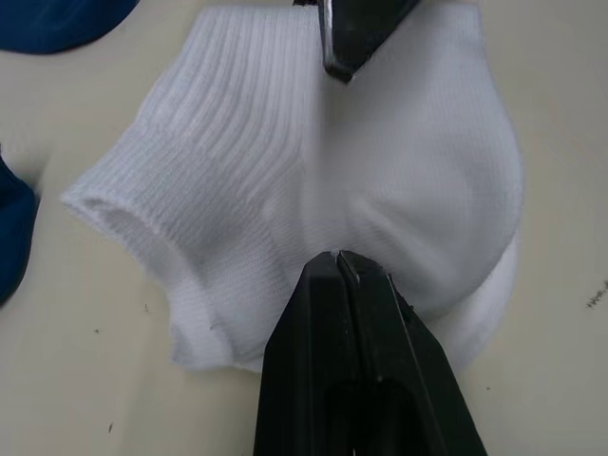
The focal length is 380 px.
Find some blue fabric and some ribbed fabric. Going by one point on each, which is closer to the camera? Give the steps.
Blue fabric: pixel (34, 26), depth ≈ 19.3 cm
Ribbed fabric: pixel (254, 165), depth ≈ 8.9 cm
Depths: 8.9 < 19.3
Closer: ribbed fabric
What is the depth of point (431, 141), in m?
0.089
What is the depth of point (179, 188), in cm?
7.4
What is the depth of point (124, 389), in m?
0.105
